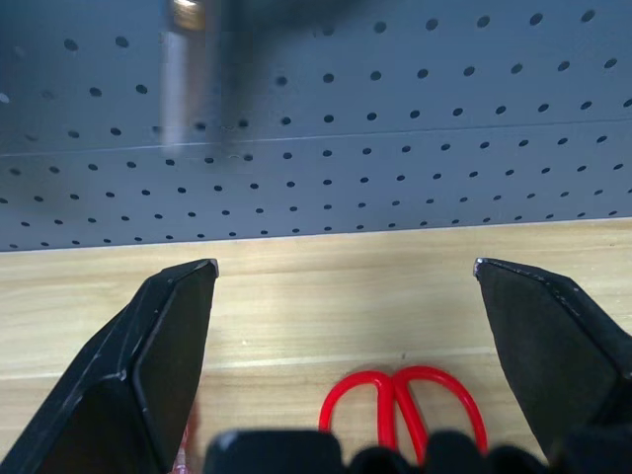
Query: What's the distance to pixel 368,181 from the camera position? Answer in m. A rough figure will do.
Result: About 0.25 m
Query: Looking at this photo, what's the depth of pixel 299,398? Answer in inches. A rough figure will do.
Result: About 9 in
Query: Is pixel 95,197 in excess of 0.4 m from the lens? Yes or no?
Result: No
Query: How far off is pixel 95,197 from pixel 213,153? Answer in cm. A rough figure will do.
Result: About 9 cm
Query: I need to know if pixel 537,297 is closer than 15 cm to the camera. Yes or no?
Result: Yes
